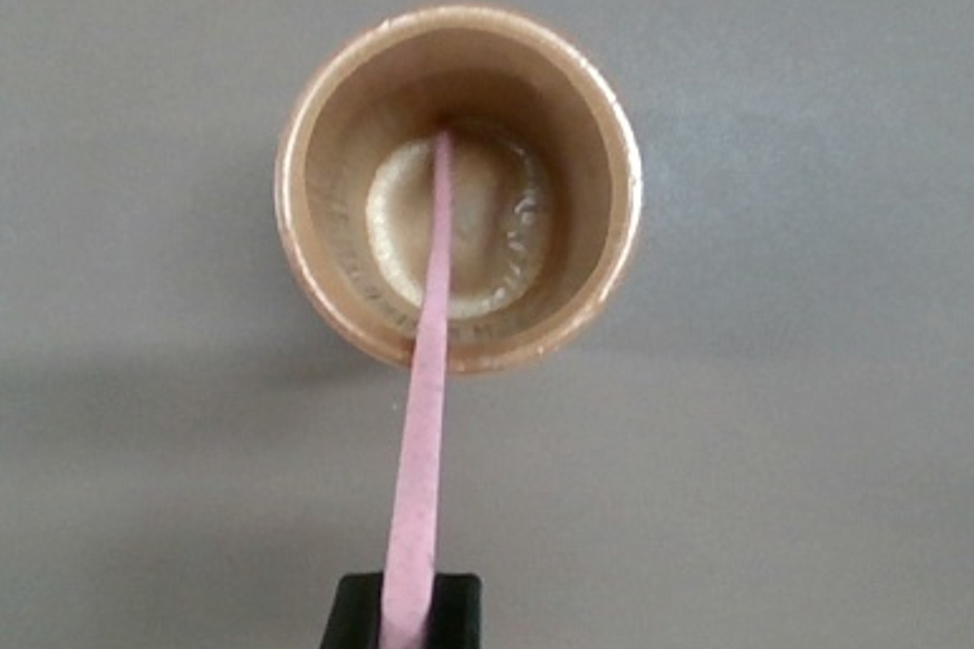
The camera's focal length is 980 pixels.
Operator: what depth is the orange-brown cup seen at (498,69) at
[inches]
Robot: 9.6 inches
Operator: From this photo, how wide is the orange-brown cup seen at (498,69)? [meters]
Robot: 0.080 meters
